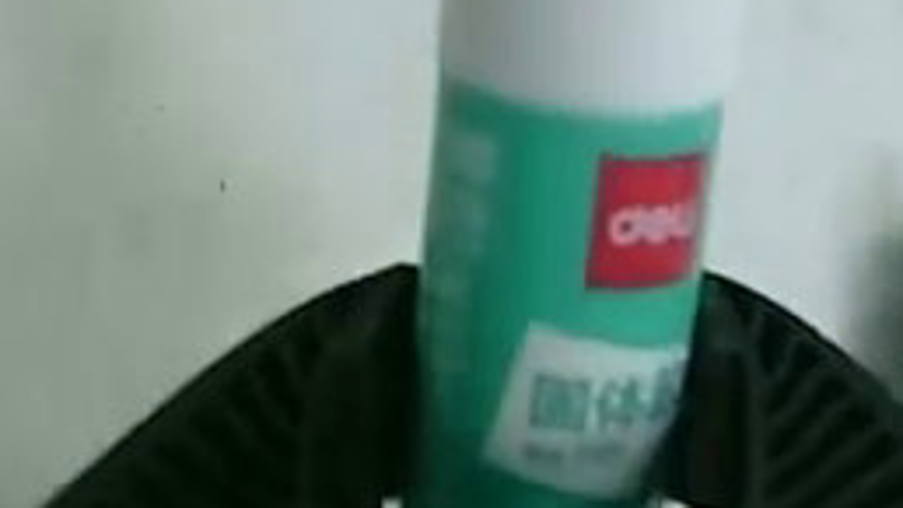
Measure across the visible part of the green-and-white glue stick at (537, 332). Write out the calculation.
Physical span ≈ 2.1 cm
Edges: (419, 319), (690, 349)
Span in pixels = sqrt((690 - 419)^2 + (349 - 319)^2) = 273 px
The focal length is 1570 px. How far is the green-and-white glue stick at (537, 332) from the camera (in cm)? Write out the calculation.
Distance = focal length * physical span / span in pixels = 1570 * 2.1 / 273 = 12.1 cm
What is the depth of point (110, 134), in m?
0.169
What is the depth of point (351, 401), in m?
0.116
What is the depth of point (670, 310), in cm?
11.9
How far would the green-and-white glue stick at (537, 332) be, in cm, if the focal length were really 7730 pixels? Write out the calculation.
Distance = focal length * physical span / span in pixels = 7730 * 2.1 / 273 = 59.5 cm
